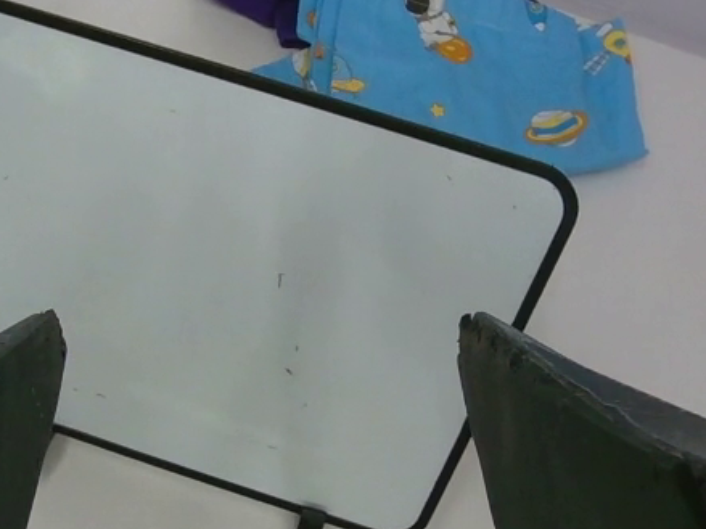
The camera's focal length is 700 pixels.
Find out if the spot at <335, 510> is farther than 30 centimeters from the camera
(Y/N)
Y
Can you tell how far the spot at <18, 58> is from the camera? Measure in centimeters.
around 27.9 centimeters
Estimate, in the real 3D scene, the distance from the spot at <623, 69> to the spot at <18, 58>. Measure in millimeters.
around 496 millimeters
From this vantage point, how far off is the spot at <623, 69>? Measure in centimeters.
around 60.6 centimeters
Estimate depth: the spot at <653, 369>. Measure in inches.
around 19.9 inches
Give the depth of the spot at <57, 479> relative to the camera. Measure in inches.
around 14.3 inches
